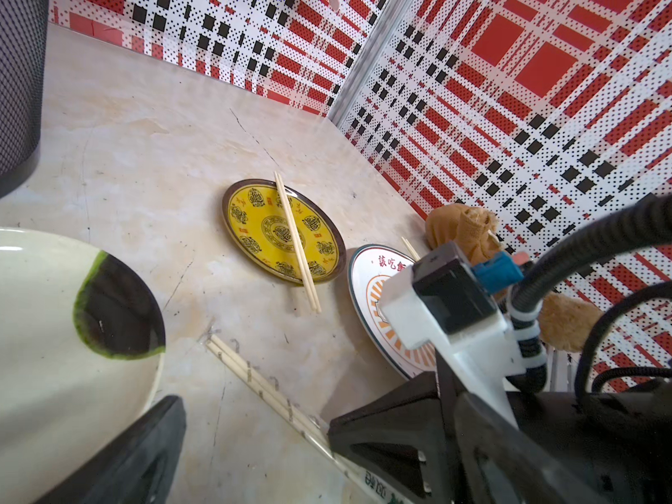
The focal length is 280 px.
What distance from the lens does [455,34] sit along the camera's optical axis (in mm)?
645

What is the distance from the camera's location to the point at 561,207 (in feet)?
1.896

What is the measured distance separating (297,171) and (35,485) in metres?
0.411

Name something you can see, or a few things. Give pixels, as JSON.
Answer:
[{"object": "ribbed black hose", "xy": [609, 233]}]

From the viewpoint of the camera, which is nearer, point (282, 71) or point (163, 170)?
point (163, 170)

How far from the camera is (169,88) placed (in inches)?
15.90

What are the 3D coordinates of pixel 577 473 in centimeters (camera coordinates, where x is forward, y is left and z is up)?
(14.0, -11.2, -9.6)

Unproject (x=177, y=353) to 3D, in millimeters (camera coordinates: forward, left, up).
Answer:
(179, 103, -62)

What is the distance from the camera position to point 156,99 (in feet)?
1.200

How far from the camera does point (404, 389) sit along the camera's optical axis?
0.198m

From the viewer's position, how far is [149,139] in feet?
0.993

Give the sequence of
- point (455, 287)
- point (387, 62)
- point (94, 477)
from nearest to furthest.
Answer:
point (94, 477) < point (455, 287) < point (387, 62)

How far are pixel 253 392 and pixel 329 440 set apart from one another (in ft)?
0.206

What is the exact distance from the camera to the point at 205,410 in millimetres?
168

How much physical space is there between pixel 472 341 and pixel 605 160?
0.604 metres

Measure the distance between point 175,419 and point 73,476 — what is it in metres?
0.031

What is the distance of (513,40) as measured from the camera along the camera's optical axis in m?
0.587

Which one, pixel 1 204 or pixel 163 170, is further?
pixel 163 170
